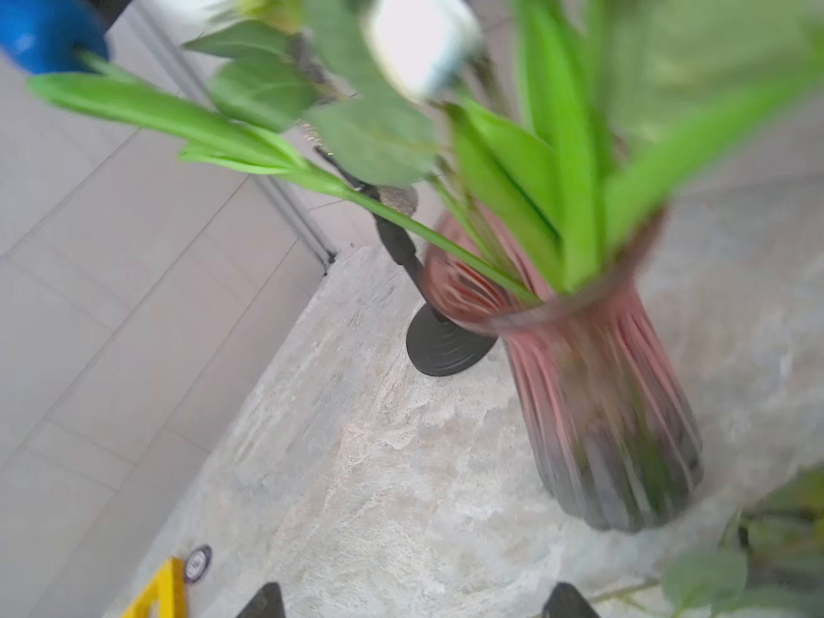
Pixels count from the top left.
**Judging by the image, how wide do you think the green leaf at (x=263, y=93) is? I need it in m. Just the number.**
0.035

